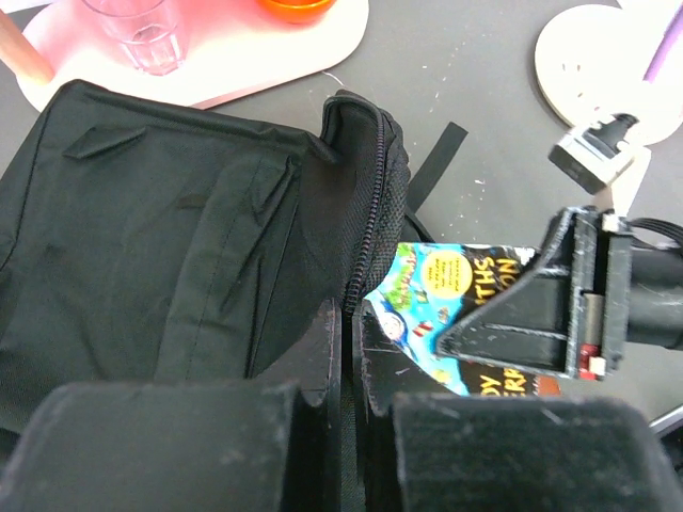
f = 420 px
### farther from camera: the point at (x=278, y=341) than the book at (x=448, y=283)? True or false?
true

### camera to the point at (x=194, y=310) distance pls
Tell me briefly.
33.5 centimetres, roughly.

### Camera-to-point at (x=30, y=223) range? Answer in a sentence.
It's roughly 32.9 centimetres from the lens.

### Am I right that the point at (x=387, y=91) is closer to the camera than the point at (x=108, y=197), or not? True or false?
false

